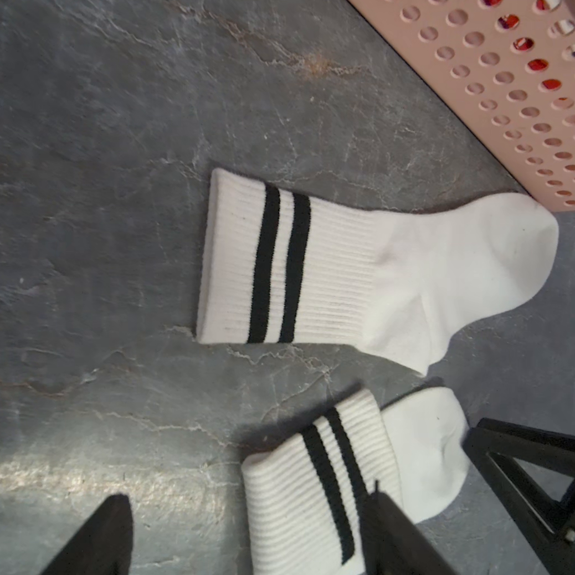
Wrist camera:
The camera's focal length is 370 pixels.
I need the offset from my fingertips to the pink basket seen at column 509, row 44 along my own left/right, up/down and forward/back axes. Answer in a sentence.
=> Head 5.1 in to the right, 4.4 in up and 5.9 in forward.
